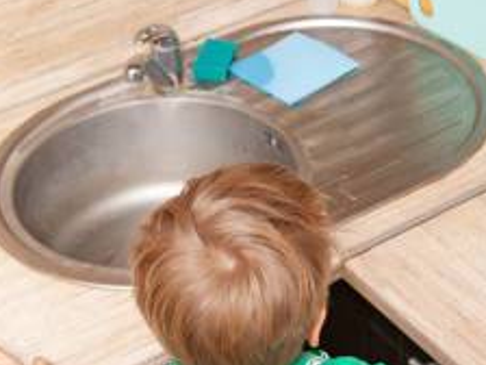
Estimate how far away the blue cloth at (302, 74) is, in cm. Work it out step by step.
Opposite edges: (231, 72), (357, 63)
Actual size ≈ 18.7 cm
Apparent size = sqrt((357 - 231)^2 + (72 - 63)^2) = 126 px
Focal length ≈ 1080 px
Depth = focal length * actual size / apparent size = 1080 * 18.7 / 126 = 160.3 cm
